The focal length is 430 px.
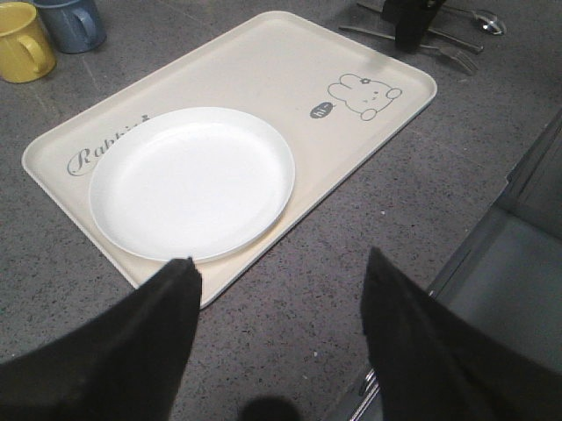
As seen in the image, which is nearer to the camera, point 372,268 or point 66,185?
point 372,268

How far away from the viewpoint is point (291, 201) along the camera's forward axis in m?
0.388

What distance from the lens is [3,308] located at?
337 millimetres

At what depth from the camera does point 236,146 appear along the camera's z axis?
0.429 meters

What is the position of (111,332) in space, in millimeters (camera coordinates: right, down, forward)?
(-30, 25, 77)

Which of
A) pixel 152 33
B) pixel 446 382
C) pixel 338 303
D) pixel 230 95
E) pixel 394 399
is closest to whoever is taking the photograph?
pixel 446 382

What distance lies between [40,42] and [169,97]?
16.8 centimetres

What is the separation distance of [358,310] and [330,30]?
37.1 centimetres

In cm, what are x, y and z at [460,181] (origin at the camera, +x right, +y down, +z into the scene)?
(16.4, -0.8, 39.8)

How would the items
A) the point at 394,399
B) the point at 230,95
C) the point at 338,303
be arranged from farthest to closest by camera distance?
1. the point at 230,95
2. the point at 338,303
3. the point at 394,399

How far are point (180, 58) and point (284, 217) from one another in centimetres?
26.6

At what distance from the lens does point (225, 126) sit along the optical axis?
44.1cm

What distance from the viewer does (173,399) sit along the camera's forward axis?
0.105m

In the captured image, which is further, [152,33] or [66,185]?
[152,33]

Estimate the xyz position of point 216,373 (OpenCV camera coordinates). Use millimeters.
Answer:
(-45, 126, 299)

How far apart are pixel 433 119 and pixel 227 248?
10.10 inches

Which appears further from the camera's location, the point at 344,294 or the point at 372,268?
the point at 344,294

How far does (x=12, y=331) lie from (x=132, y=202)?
0.437 feet

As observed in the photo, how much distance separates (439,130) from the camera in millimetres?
441

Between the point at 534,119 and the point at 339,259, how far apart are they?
266 mm

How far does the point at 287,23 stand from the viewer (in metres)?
0.581

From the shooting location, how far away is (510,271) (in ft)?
3.959

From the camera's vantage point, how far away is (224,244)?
0.356 meters
